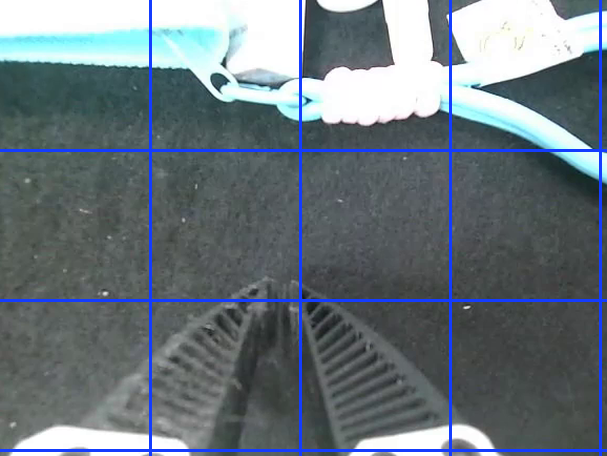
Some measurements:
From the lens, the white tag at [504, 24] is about 14.3 centimetres away.
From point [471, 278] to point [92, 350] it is 11.2 centimetres.
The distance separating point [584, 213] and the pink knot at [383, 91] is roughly 7.0 centimetres.
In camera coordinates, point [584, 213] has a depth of 14.1 centimetres.
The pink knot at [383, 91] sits 13.6 centimetres from the camera.
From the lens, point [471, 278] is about 14.0 centimetres away.
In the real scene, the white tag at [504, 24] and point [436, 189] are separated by 5.4 centimetres, point to point.
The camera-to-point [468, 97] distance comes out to 13.7 centimetres.
